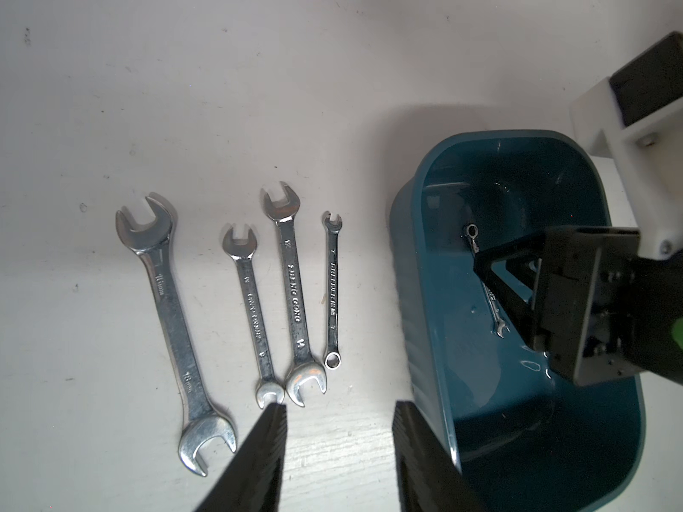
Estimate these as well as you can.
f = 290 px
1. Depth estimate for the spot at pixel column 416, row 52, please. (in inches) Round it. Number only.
10
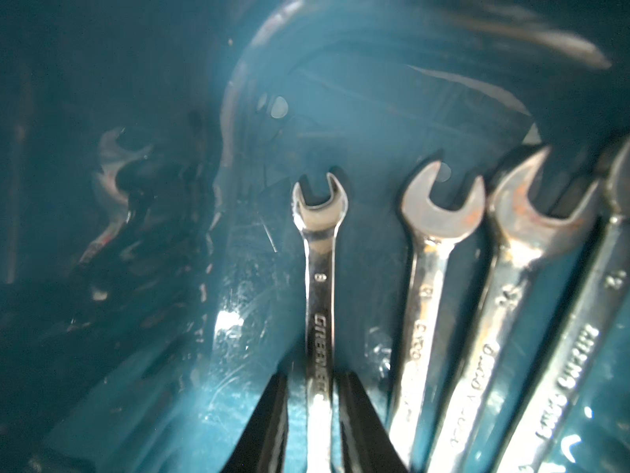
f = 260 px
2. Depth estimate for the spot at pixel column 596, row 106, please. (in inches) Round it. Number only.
3
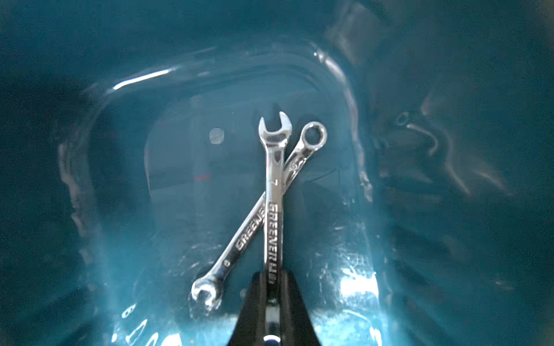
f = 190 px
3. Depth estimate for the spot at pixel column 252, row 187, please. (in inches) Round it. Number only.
3
